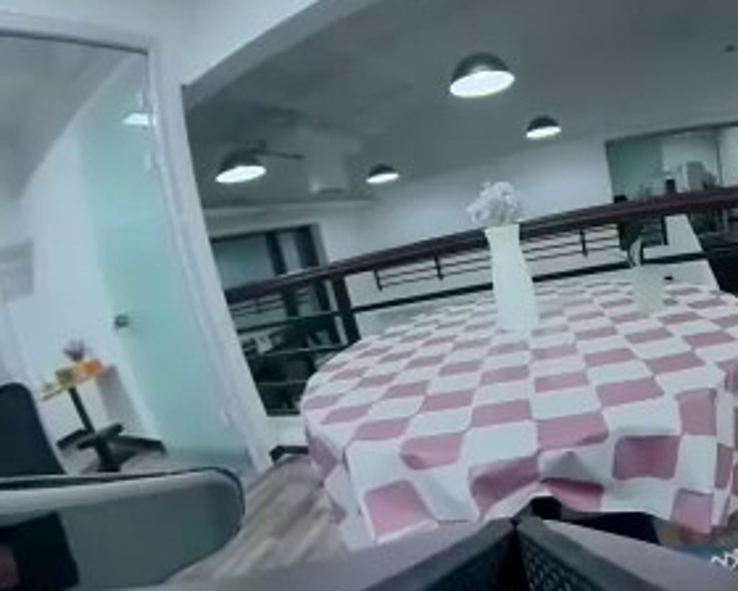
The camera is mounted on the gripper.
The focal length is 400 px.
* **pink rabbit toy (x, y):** Pink rabbit toy not found
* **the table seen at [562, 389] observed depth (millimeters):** 499
